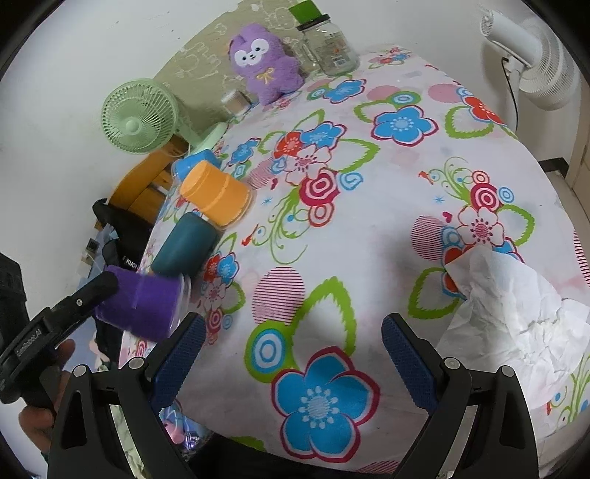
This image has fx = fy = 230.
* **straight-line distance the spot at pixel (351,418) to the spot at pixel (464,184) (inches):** 7.9
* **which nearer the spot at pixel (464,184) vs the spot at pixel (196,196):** spot at pixel (464,184)
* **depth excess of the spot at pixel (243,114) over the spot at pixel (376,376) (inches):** 16.0
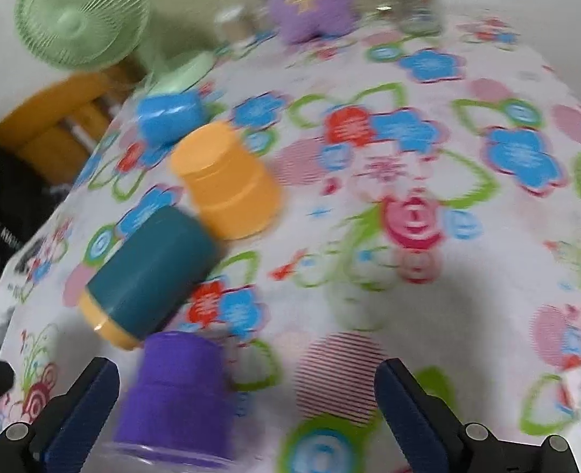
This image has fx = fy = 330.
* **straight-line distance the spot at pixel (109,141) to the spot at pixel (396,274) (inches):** 19.8
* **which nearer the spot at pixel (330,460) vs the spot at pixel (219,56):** spot at pixel (330,460)
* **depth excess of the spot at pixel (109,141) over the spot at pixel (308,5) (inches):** 3.5
